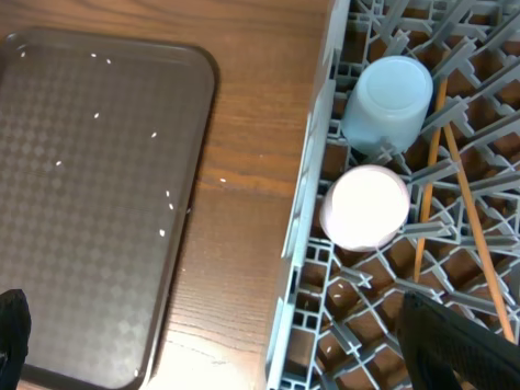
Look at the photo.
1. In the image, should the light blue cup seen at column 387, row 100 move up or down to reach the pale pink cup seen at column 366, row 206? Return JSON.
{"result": "down"}
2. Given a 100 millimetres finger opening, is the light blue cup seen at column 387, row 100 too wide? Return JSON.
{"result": false}
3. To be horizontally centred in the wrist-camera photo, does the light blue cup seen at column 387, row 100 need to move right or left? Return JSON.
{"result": "left"}
